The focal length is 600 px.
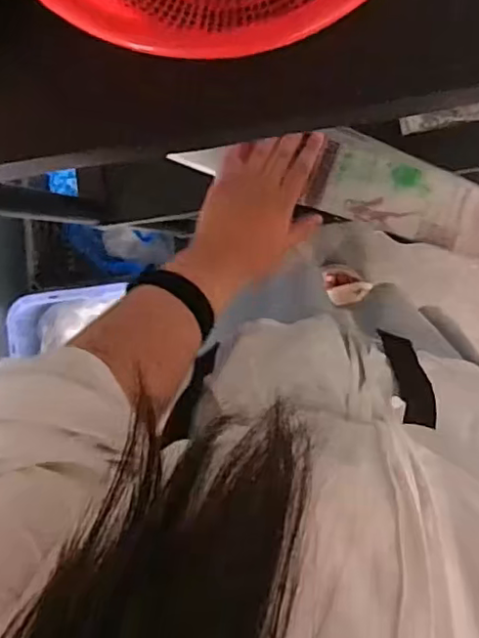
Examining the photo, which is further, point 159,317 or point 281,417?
point 159,317

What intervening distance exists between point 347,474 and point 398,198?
39.2cm

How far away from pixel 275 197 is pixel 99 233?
898 mm

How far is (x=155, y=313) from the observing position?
48.7 centimetres

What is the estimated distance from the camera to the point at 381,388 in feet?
1.464

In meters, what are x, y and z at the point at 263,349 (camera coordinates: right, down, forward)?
(0.022, 0.021, 0.520)

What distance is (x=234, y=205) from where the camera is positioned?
580mm

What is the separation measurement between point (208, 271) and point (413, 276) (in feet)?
3.401

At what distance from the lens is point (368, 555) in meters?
0.235

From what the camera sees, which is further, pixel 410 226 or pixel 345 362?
pixel 410 226

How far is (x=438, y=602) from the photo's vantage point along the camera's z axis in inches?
8.74

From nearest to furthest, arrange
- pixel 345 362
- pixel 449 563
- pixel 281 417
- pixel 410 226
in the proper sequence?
pixel 449 563, pixel 281 417, pixel 345 362, pixel 410 226

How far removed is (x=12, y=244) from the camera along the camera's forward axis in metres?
1.351

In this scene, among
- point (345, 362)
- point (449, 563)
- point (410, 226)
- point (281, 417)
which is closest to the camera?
point (449, 563)

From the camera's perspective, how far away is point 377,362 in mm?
476

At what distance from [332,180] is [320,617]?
457 millimetres

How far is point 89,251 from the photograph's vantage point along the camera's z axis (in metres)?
1.409

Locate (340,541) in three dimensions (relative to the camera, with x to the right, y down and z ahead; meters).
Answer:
(0.038, 0.077, 0.234)

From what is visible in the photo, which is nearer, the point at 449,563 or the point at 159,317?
the point at 449,563

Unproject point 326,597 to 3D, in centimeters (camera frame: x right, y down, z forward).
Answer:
(3.0, 8.7, 21.8)

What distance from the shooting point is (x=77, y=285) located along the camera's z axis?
1399mm

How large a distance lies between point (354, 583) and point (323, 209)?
1.411 feet

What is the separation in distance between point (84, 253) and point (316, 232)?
0.559 metres
